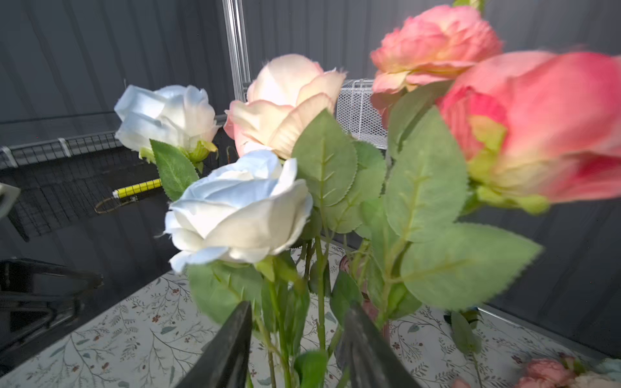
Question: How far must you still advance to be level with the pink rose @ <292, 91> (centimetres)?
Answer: 9.1

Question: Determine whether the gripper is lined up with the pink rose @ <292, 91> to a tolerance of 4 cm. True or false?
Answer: false

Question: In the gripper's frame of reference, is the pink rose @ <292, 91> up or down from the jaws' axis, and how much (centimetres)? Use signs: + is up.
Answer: 7.7

